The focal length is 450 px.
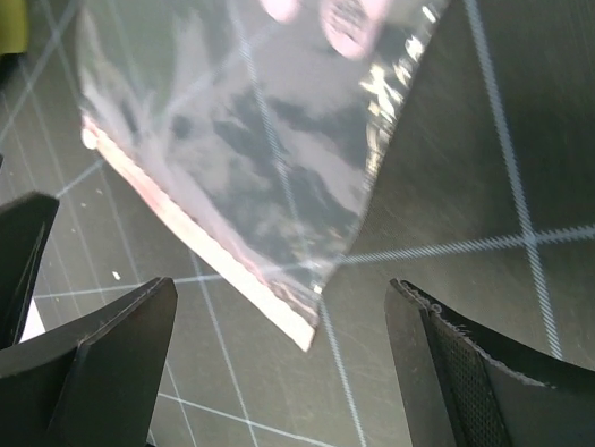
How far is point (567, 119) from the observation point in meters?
0.13

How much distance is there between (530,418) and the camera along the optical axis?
0.200 ft

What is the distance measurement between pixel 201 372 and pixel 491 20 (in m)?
0.30

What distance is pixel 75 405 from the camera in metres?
0.08

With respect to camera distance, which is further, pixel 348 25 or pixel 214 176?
pixel 214 176

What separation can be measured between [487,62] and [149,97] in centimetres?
21.5

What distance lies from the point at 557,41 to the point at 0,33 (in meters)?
0.44

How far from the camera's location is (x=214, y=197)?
0.26m

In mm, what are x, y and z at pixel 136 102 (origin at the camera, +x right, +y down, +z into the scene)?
(-109, -81, 299)

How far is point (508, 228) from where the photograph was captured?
5.87 inches

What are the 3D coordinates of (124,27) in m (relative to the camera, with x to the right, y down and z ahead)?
(-0.112, -0.126, 0.286)

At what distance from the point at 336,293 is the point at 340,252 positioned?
0.072 ft

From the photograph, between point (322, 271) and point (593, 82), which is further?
point (322, 271)

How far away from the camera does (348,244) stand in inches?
7.88

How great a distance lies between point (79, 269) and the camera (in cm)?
48.1

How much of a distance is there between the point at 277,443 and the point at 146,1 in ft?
0.94

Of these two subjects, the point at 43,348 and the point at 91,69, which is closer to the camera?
the point at 43,348

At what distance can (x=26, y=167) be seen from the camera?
522 millimetres

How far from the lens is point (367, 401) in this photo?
218 millimetres

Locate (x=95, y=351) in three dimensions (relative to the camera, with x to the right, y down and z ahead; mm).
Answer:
(-40, 25, 85)

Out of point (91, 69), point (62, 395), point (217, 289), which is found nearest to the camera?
point (62, 395)

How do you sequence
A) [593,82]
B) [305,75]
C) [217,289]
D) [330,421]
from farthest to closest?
[217,289] → [330,421] → [305,75] → [593,82]

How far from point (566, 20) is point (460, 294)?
0.09 metres
